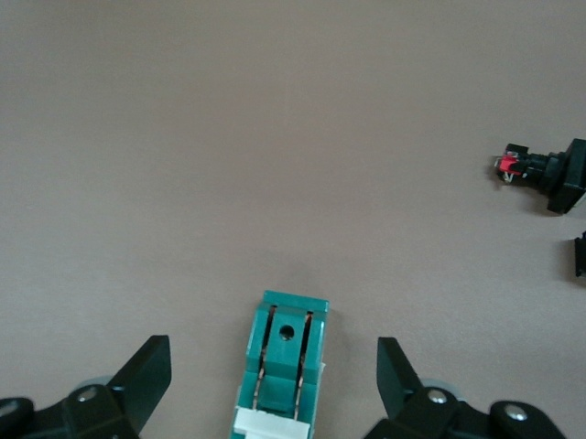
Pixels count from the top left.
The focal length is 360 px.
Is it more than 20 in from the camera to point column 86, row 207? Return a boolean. False
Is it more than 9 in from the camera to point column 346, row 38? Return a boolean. True
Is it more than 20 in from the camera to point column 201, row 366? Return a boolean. False
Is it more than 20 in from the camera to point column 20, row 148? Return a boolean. False
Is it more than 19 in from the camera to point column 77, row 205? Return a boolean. False
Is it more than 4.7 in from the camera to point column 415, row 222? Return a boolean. True
